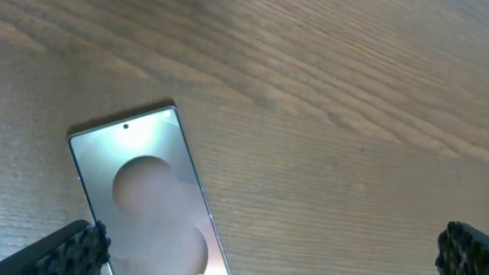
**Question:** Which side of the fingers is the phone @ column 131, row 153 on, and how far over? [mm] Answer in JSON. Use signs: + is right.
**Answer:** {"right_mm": -100}

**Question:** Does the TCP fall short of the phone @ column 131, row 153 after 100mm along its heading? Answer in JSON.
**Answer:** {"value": true}

